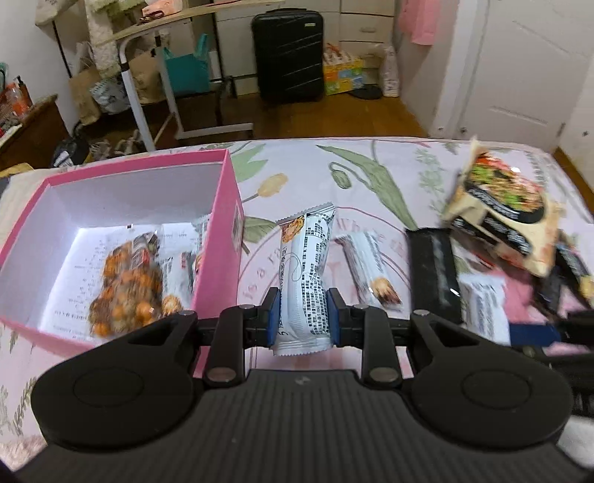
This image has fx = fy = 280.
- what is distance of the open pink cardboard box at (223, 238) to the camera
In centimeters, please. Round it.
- 23 cm
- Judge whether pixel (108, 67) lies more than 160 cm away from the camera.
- no
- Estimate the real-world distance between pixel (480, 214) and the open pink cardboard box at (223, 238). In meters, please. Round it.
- 0.27 m
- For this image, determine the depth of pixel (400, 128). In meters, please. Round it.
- 1.29 m
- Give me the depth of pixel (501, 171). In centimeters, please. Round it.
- 28 cm
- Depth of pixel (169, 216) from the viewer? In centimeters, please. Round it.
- 32 cm
